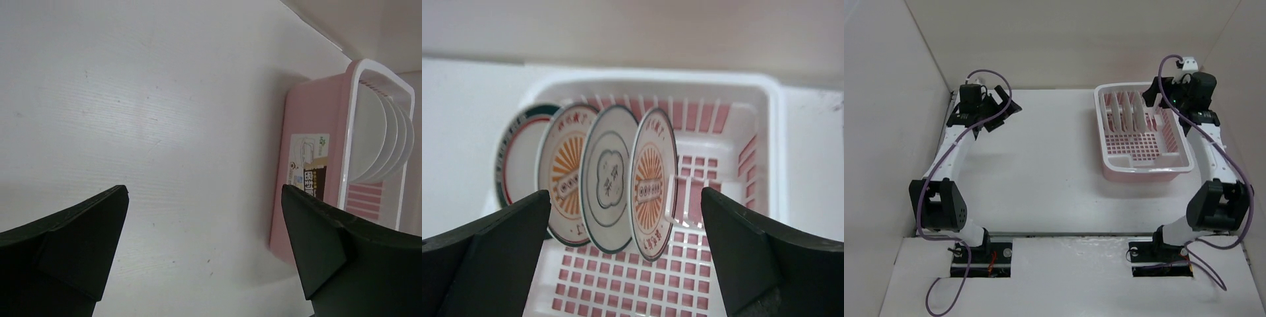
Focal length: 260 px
Looking down the gripper's axis, the fingertips are behind the pink dish rack seen at <774, 132> by 4 in.
To grasp the pink dish rack seen at <774, 132>, the jaws have to slide right.
